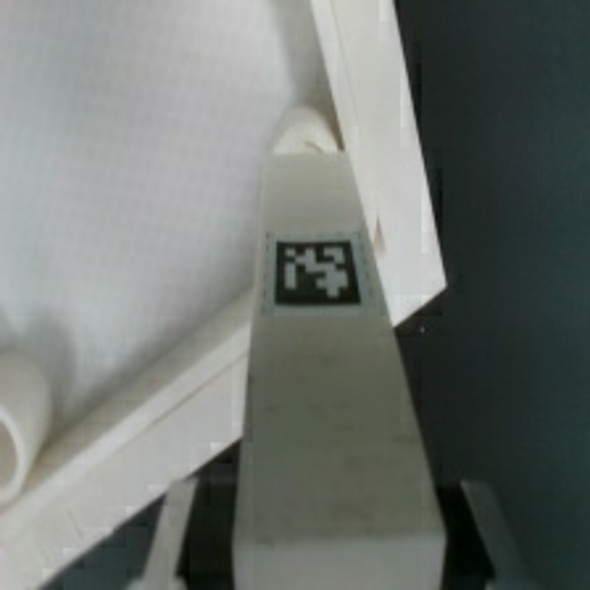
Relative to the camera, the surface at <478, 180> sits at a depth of 7.9 inches.
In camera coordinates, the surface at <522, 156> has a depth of 7.8 inches.
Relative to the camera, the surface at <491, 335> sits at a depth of 8.6 inches.
